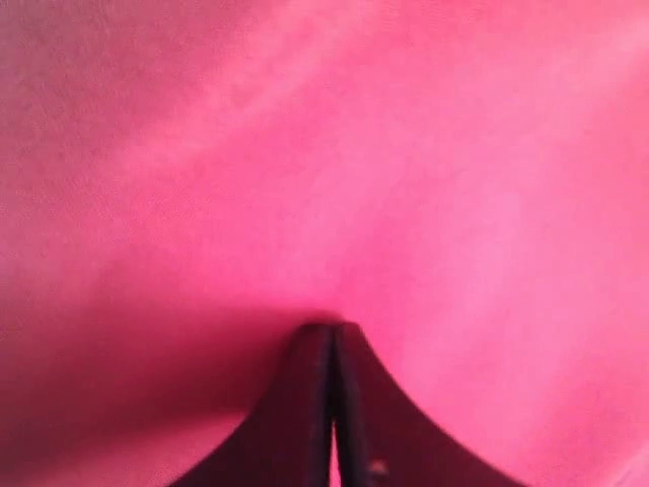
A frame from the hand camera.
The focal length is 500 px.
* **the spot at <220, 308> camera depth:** 4 inches
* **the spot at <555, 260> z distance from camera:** 5 inches
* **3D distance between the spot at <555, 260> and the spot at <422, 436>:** 3 inches
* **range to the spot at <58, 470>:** 4 inches
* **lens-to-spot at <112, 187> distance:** 3 inches
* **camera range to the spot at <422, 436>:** 3 inches
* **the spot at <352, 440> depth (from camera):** 3 inches
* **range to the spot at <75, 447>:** 4 inches
